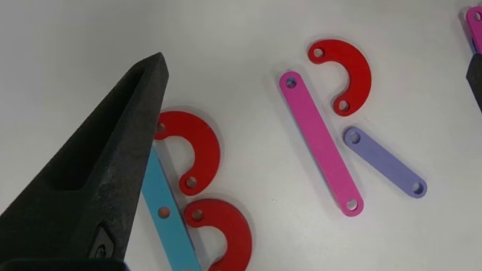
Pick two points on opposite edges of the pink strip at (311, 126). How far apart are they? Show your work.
Physical size ~ 13.1 cm
Edges: (285, 73), (356, 214)
Size in the image = sqrt((356 - 285)**2 + (214 - 73)**2) = 158 px
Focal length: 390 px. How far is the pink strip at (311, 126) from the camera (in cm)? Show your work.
Depth = focal length * physical size / size in the image = 390 * 13.1 / 158 = 32.3 cm
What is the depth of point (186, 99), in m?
0.33
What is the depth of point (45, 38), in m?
0.32
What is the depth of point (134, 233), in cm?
30.9
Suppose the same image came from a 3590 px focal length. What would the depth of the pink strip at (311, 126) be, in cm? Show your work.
Depth = focal length * physical size / size in the image = 3590 * 13.1 / 158 = 297.7 cm
